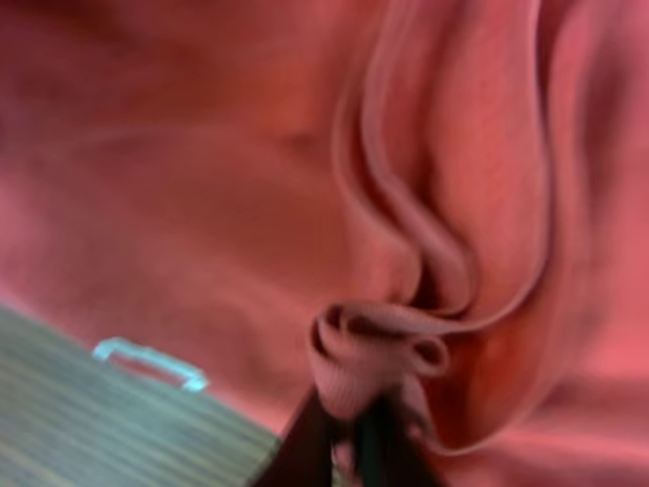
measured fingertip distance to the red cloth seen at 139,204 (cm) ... 8
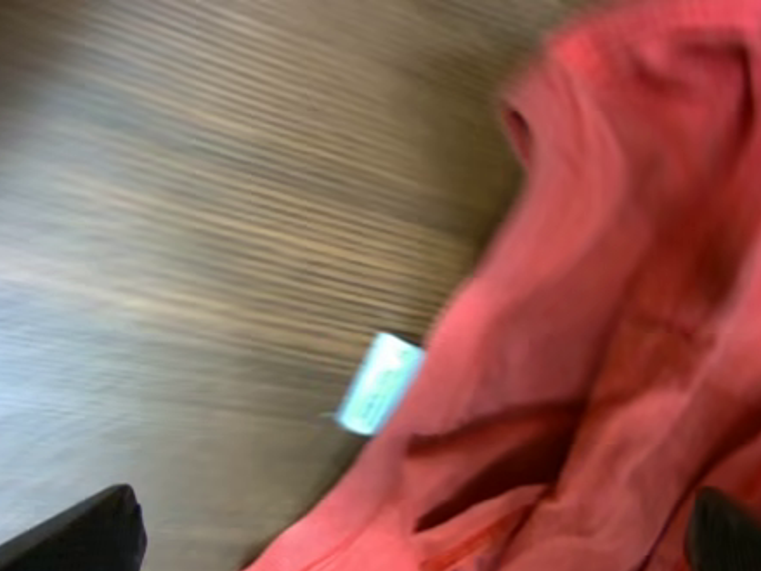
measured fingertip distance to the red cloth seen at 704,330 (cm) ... 12
